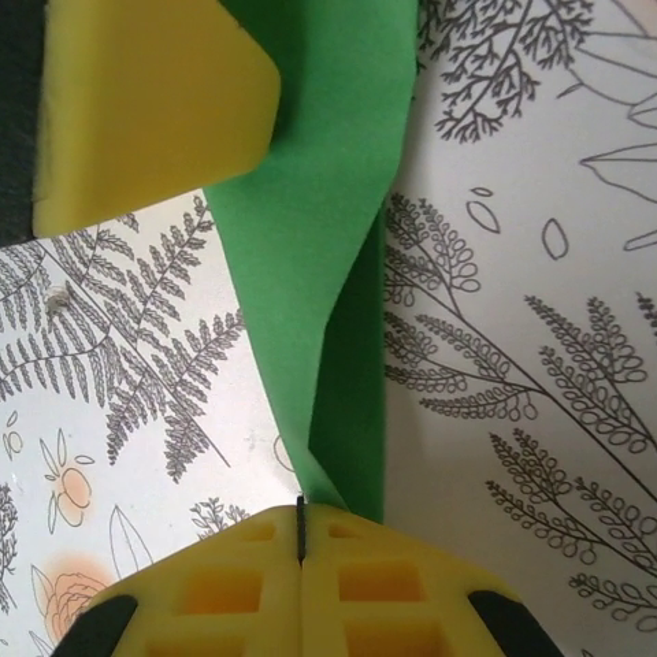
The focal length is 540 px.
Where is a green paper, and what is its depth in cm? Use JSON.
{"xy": [300, 226], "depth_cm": 8.5}
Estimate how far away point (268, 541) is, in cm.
7.7
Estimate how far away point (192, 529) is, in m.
0.118
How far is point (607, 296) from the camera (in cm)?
7.2
